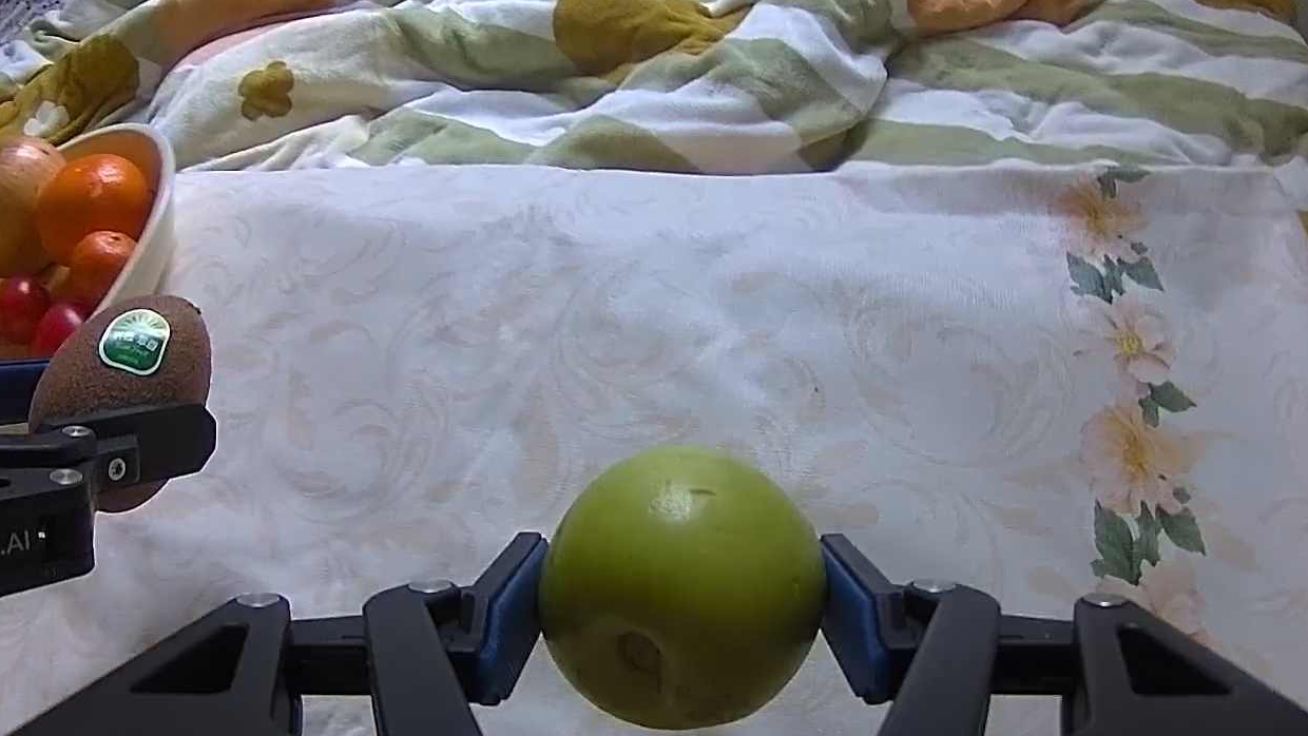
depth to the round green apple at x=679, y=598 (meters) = 0.10
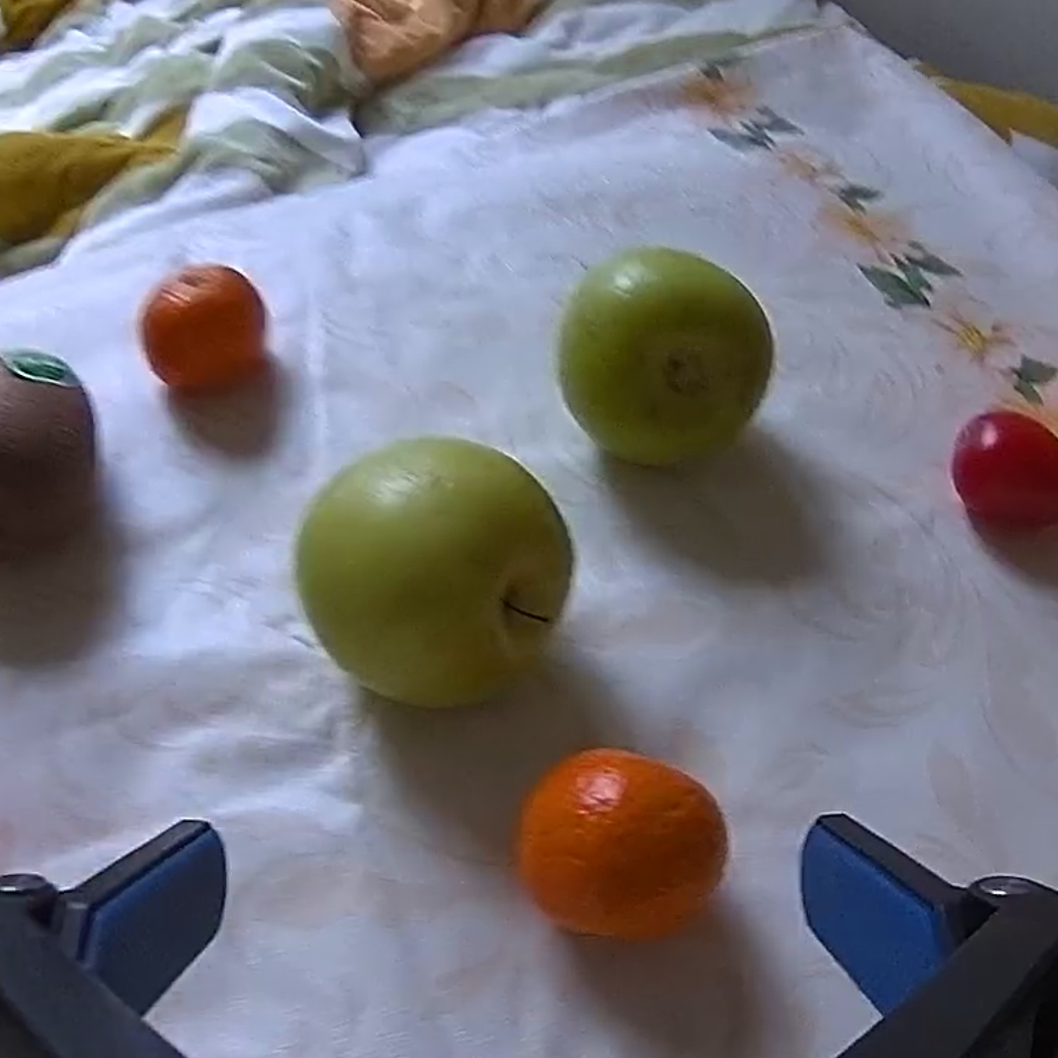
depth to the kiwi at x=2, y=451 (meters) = 0.21
